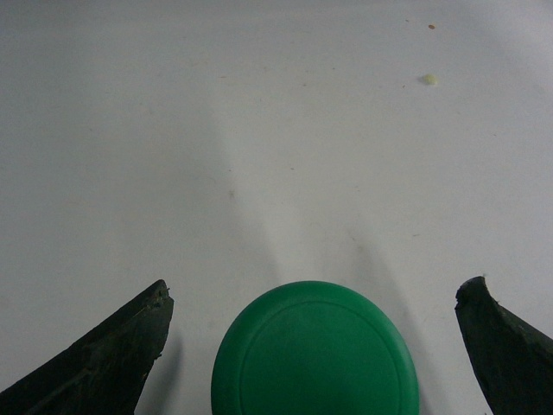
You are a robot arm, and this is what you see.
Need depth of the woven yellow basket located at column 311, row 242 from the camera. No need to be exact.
I can't see the woven yellow basket here.

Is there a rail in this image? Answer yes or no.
No

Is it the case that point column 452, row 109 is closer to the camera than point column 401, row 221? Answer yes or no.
No

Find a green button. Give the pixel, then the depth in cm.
column 315, row 350, 7 cm

